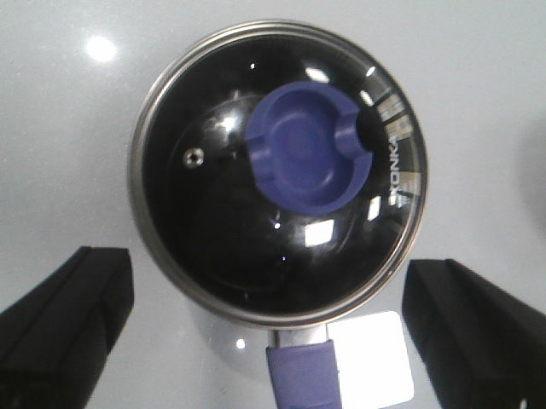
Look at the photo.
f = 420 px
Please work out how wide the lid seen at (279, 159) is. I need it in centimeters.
16.7
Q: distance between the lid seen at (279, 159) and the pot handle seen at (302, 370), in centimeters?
11.9
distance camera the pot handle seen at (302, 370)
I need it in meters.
0.228
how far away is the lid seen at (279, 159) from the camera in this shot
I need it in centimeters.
18.7
